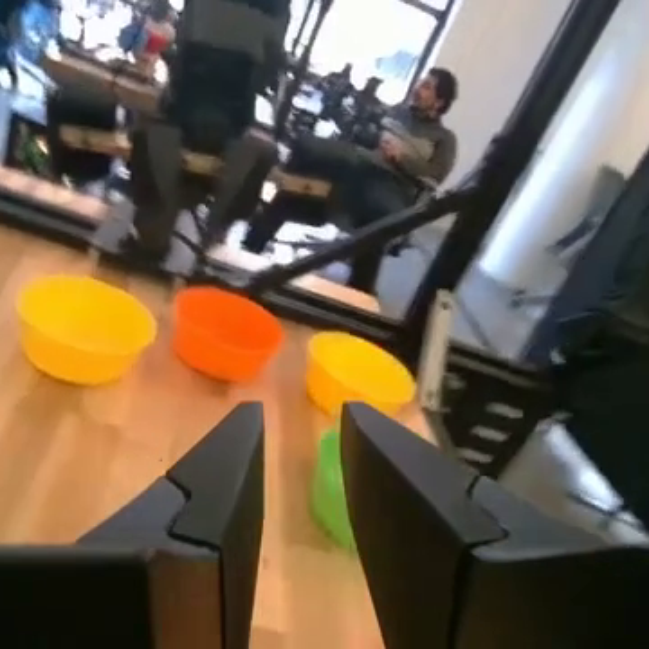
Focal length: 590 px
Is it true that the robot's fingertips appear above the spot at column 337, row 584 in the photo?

Yes.

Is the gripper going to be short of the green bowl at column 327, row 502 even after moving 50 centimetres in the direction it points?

No.

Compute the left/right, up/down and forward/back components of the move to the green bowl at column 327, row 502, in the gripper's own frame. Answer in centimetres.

4.5 centimetres to the right, then 21.8 centimetres down, then 27.6 centimetres forward.

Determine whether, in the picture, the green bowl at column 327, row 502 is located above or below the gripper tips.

Below.

